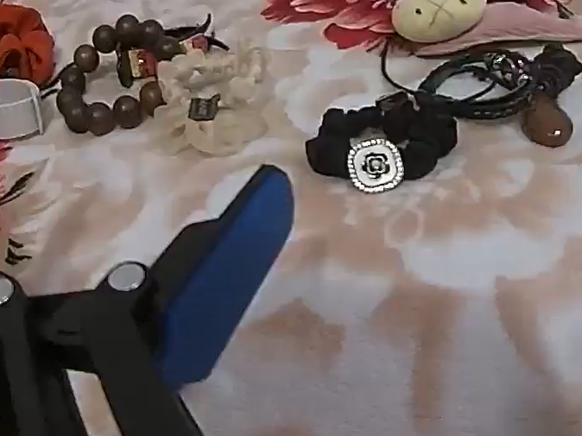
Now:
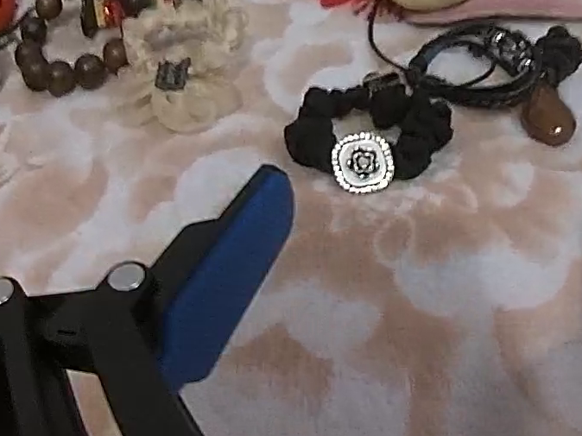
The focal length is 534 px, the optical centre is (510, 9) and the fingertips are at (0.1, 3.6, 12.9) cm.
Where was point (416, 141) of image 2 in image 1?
[423, 145]
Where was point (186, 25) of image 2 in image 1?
[215, 69]
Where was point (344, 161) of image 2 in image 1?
[359, 164]
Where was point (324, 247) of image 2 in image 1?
[339, 236]
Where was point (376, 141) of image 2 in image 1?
[386, 145]
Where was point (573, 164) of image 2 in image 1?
[570, 159]
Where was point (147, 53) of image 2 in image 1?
[180, 90]
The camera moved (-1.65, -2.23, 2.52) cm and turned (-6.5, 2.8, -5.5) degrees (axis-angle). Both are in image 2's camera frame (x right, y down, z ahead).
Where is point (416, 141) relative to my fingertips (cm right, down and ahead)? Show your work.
In image 1: (423, 145)
Lens distortion: small
Without the rotation = (423, 145) rotated by (6.5, -2.8, 5.5) degrees = (388, 73)
Shift in y = 73 − 141 = -68 px
Pixels from centre = 73 − 9 = 64 px
Depth = (focal length × move down − pixels from centre × move ahead) / shift = (534 × (-2.23) − 64 × 2.52) / (-68) = (-1190.82 − 161.28) / (-68) = -1352.1 / (-68) = 19.9 cm
Right of the camera ≈ -3.6 cm
Down from the camera ≈ 5.1 cm
From the fingertips = (right, down, depth) − fingertips = (-3.6, 5.1, 19.9) − (0.1, 3.6, 12.9) = (-3.7, 1.5, 7.0) cm
Between the fingers? no
